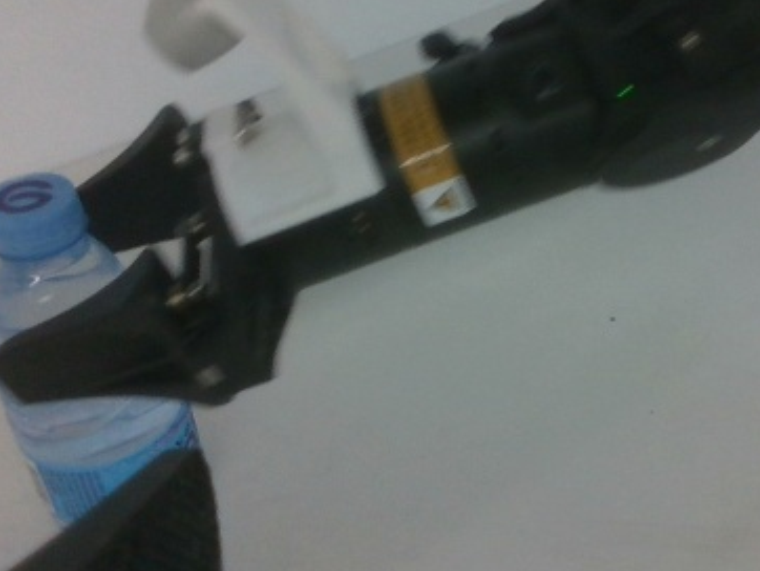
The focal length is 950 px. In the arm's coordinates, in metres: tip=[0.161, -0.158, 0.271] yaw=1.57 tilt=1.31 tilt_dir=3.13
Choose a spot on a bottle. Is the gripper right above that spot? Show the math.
Bottle: at (101, 437)
Spot straight below the gripper: below the picture
Gap right in the picture ~ -0.141 m
Gap up in the picture ~ 0.173 m
Picture right, in the arm's axes = (cos(yaw), sin(yaw)) = (cos(1.57), sin(1.57)) = (0.001, 1.000)
Picture up, in the arm's axes = (-sin(yaw), cos(yaw)) = (-1.000, 0.001)
Move = gap right * picture right + gap up * picture up = -0.141 * (0.001, 1.000) + 0.173 * (-1.000, 0.001) = (-0.173, -0.141) m
Target = tip + move = (0.161, -0.158) + (-0.173, -0.141) = (-0.012, -0.299) m
Distance to move = sqrt((-0.173)**2 + (-0.141)**2) = 0.223 m
Lined up (within 0.02 m)? 0.223 >= 0.02, so no
